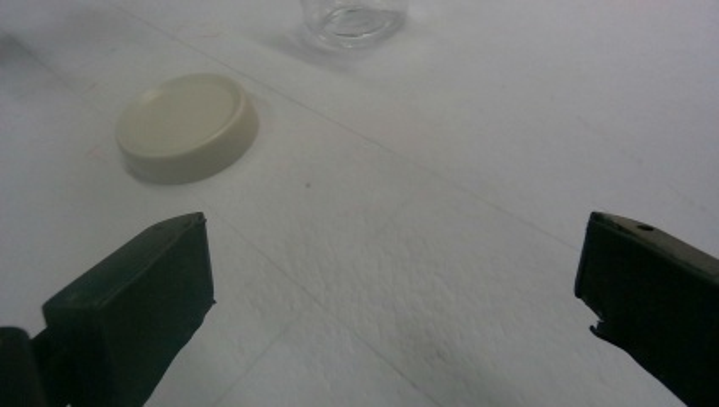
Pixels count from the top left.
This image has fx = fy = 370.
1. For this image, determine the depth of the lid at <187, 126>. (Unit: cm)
21.7
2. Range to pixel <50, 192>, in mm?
223
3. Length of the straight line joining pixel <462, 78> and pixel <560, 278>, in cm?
15.0
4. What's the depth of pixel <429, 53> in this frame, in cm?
27.3
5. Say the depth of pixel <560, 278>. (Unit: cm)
15.9
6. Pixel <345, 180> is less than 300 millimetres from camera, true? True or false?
true
